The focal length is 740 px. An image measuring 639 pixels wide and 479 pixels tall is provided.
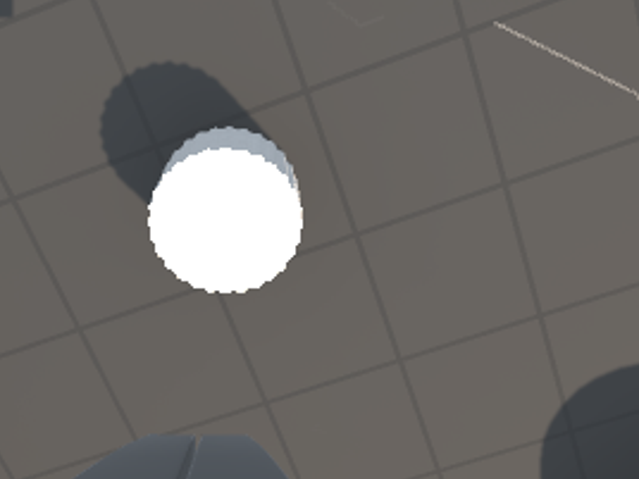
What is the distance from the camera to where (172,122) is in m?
0.18

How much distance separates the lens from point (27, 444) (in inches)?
8.20

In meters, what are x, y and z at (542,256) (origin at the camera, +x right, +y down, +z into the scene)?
(0.058, 0.004, 0.199)

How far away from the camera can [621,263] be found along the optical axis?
201mm

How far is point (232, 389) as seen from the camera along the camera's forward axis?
20.7 centimetres

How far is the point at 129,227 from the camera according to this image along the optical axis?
18.7 cm

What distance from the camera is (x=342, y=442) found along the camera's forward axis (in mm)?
215

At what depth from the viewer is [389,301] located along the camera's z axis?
20.0 centimetres

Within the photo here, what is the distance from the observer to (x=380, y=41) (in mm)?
176

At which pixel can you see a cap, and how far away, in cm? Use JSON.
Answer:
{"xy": [227, 210], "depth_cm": 16.5}
